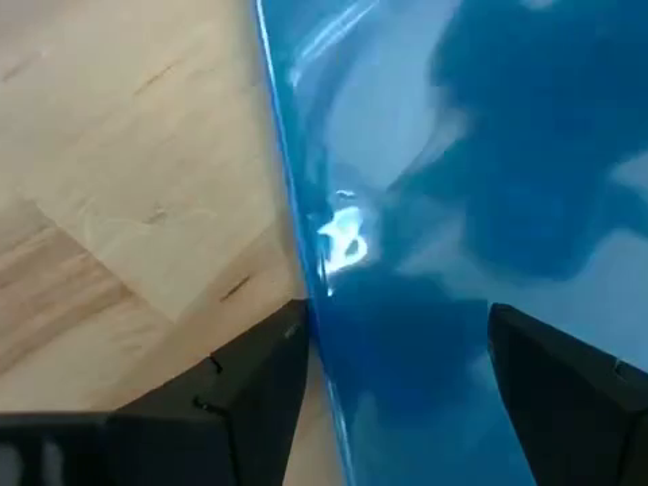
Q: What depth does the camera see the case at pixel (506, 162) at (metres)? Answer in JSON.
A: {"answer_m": 0.123}
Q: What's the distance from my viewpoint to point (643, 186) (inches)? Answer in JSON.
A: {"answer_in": 5.5}
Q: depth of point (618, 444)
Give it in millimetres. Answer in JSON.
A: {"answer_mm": 58}
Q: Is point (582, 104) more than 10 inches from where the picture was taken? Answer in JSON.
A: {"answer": false}
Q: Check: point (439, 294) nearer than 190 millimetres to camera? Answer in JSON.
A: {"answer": true}
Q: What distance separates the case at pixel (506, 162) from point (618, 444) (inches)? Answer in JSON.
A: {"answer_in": 3.3}
